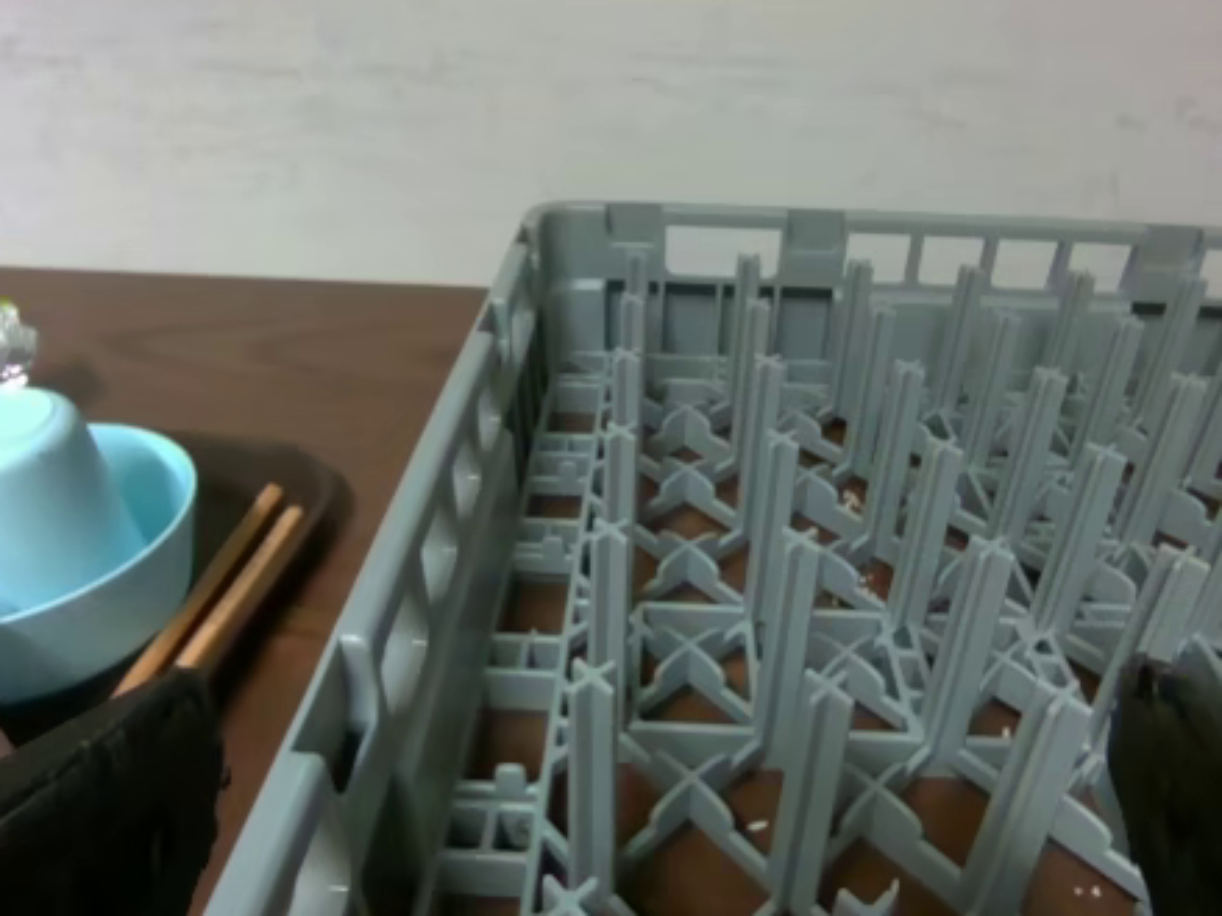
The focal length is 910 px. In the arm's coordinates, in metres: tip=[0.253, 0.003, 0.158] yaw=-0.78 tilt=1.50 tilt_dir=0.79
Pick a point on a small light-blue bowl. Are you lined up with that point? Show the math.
Small light-blue bowl: at (32, 652)
Going straight down, the gripper lands: below the image
Error right in the image ≈ -0.192 m
Error up in the image ≈ 0.140 m
Image right, in the arm's axes = (cos(yaw), sin(yaw)) = (cos(-0.78), sin(-0.78)) = (0.711, -0.703)
Image up, in the arm's axes = (-sin(yaw), cos(yaw)) = (0.703, 0.711)
Move = error right * image right + error up * image up = -0.192 * (0.711, -0.703) + 0.140 * (0.703, 0.711) = (-0.038, 0.235) m
New position = tip + move = (0.253, 0.003) + (-0.038, 0.235) = (0.215, 0.238) m
Distance to move = sqrt((-0.038)^2 + 0.235^2) = 0.238 m
Lined up (within 0.02 m)? 0.238 >= 0.02, so no
